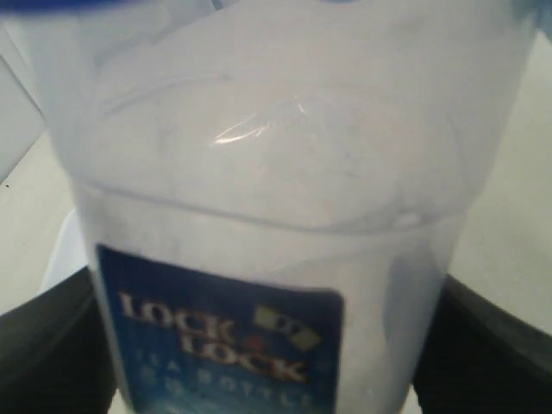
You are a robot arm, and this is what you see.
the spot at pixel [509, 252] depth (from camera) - 7.8 in
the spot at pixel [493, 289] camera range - 7.4 in
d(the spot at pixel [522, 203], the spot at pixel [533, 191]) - 0.4 in
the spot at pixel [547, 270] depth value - 7.3 in
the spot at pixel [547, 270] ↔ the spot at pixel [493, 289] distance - 0.9 in
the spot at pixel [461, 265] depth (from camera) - 8.0 in
